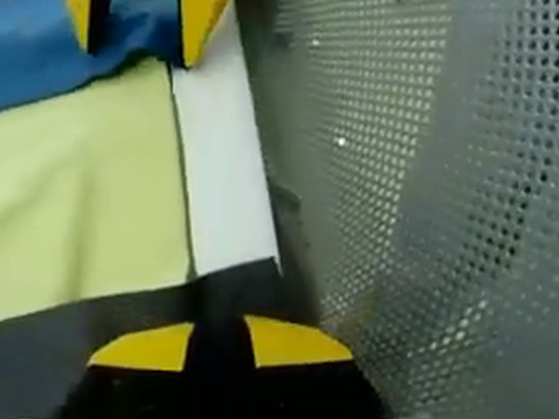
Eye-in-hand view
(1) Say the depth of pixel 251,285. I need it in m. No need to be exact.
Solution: 0.14
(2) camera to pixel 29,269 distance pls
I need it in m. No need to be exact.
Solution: 0.13
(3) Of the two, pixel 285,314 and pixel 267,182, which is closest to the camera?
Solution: pixel 285,314
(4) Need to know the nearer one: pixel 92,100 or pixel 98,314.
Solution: pixel 98,314
